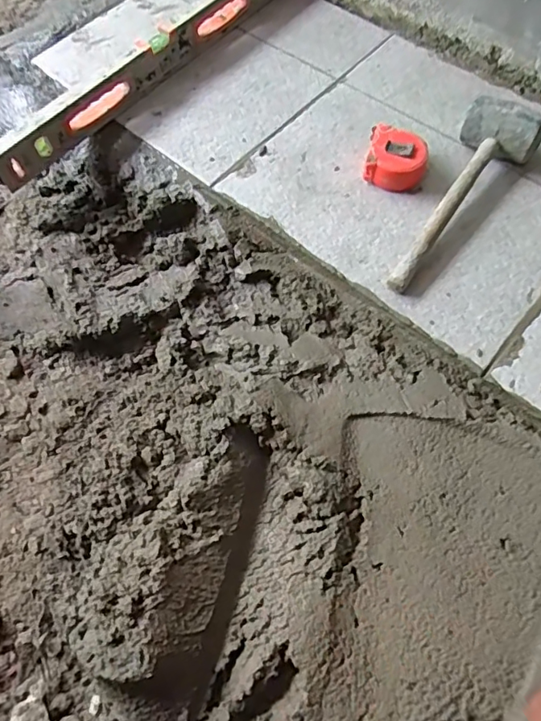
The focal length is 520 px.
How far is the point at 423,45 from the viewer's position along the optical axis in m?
0.791

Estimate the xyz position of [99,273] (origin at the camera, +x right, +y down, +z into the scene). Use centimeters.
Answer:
(-23.1, -11.7, 69.6)

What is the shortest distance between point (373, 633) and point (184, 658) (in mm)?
165

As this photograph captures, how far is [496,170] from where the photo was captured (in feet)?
2.204

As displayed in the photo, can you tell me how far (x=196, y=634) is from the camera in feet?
1.534

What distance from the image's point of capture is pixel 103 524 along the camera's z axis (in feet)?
1.676

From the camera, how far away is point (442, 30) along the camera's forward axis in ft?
2.489

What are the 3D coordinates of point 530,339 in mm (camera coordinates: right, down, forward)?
(281, -24, 576)

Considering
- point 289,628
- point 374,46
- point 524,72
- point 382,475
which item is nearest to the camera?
point 289,628

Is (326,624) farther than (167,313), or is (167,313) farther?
(167,313)

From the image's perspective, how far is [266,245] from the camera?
0.664 metres

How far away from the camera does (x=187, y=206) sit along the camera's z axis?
70.5 centimetres

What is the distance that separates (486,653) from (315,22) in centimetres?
87.8

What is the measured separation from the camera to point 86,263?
2.315ft

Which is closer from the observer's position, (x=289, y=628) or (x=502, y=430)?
(x=289, y=628)

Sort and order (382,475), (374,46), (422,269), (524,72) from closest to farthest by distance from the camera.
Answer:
(382,475), (422,269), (524,72), (374,46)

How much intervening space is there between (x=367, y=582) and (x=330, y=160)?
0.513m

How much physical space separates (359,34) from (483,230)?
16.39 inches

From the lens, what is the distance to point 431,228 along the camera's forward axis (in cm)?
60.9

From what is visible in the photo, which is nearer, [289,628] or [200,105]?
[289,628]

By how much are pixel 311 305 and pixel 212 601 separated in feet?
1.081

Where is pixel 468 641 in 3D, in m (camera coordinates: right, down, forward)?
(0.168, 0.240, 0.463)

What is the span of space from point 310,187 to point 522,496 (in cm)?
43.2
